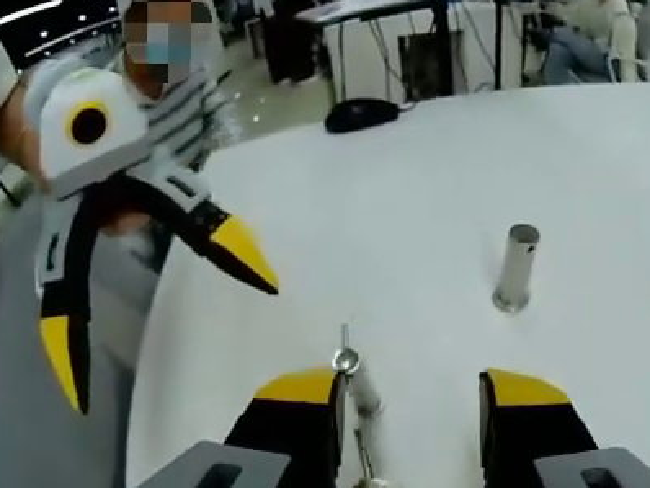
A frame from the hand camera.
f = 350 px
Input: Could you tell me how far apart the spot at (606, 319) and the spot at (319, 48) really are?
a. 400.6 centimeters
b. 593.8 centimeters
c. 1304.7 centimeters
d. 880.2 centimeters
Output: a
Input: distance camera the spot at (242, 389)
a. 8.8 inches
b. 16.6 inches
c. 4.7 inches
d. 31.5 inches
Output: a
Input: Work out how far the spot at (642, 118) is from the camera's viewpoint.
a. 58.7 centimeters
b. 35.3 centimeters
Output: b
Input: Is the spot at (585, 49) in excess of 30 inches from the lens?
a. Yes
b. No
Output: a
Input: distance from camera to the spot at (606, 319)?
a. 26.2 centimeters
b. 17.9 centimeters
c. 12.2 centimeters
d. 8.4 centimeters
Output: b
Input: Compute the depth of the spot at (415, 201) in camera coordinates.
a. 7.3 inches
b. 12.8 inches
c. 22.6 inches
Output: b
